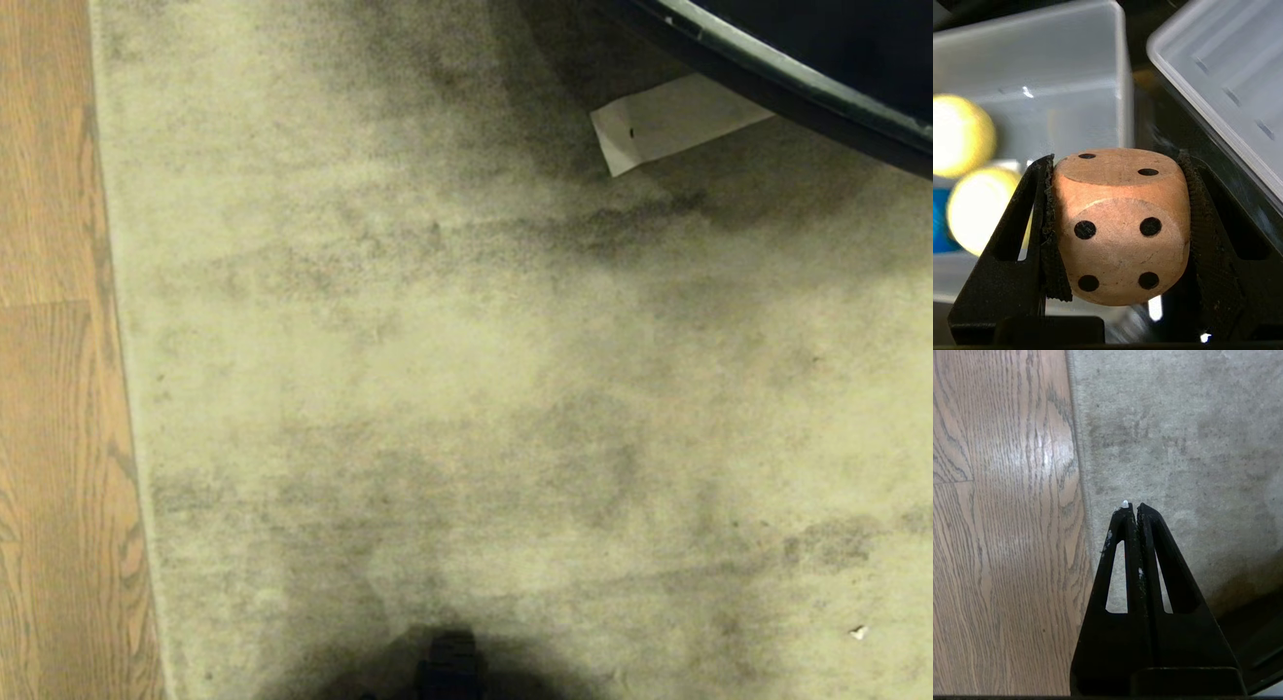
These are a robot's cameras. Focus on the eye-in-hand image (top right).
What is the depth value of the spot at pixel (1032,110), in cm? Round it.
roughly 27 centimetres
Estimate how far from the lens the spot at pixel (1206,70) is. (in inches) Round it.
roughly 9 inches
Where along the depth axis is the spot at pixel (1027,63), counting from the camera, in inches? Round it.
roughly 10 inches
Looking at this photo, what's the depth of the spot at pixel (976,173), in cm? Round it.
roughly 21 centimetres
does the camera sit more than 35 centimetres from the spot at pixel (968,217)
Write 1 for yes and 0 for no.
0
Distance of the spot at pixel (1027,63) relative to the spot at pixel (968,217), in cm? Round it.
roughly 13 centimetres
